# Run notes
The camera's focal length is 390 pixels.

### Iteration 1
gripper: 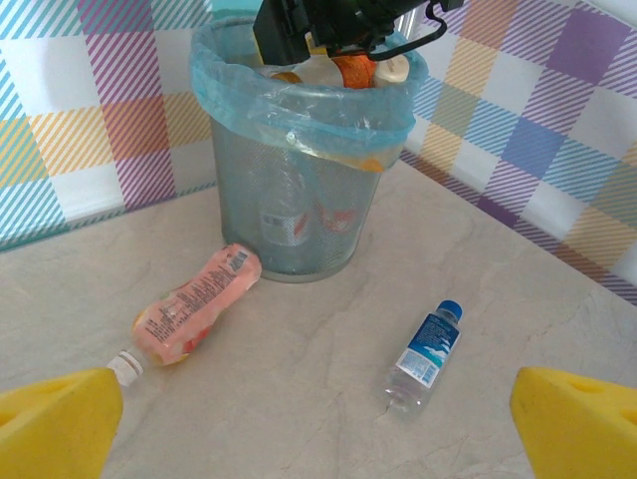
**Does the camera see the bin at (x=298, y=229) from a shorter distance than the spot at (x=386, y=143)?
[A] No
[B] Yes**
A


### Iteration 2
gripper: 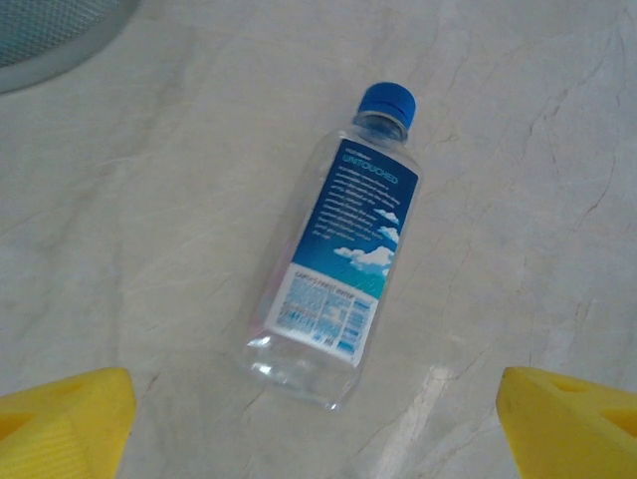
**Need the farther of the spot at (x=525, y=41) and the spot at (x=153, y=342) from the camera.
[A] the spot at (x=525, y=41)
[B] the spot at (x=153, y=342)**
A

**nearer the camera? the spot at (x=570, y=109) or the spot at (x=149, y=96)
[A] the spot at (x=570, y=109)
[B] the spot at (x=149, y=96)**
B

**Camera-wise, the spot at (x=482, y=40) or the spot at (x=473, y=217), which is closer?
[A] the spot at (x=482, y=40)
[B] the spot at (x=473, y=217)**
B

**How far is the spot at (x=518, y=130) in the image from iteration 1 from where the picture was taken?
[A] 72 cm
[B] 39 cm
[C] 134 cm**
A


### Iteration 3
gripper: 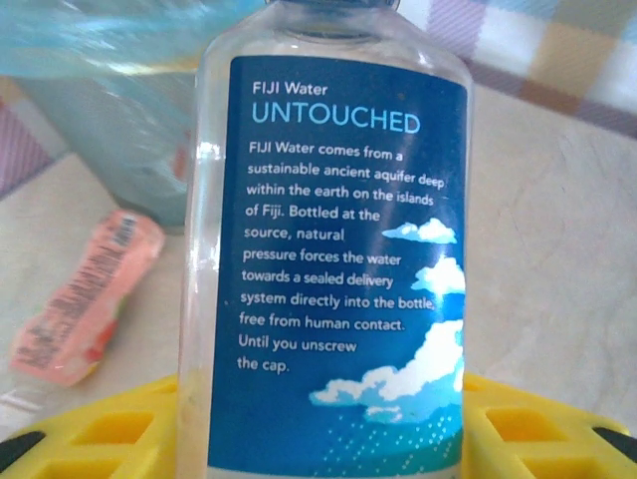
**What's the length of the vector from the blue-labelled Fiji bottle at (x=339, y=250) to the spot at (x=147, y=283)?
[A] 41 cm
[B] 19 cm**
A

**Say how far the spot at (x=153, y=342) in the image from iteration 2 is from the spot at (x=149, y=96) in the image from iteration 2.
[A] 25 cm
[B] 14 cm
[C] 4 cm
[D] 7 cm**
B

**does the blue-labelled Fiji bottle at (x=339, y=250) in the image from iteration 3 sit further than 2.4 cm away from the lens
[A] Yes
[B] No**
A

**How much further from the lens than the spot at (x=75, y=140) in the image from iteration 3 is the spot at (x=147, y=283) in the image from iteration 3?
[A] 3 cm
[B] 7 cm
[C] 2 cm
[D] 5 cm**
B

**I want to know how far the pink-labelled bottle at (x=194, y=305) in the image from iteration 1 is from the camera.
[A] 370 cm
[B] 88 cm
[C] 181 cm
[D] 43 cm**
D

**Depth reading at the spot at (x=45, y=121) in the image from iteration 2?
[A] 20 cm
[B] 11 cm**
A

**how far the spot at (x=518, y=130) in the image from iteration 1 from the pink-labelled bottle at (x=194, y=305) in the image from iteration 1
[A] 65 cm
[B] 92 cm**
A

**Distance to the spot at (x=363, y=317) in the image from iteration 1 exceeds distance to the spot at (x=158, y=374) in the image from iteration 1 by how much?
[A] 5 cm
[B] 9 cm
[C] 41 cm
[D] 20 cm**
B

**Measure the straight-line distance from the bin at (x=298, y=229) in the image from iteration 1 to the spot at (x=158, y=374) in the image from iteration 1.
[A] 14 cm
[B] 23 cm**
B

